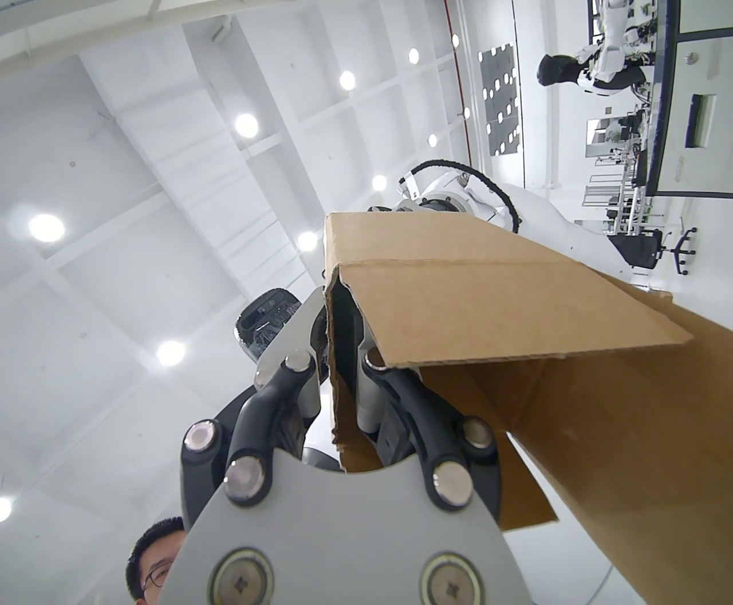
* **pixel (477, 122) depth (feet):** 22
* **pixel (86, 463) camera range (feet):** 10
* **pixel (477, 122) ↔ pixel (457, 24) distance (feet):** 7
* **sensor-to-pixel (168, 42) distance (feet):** 8
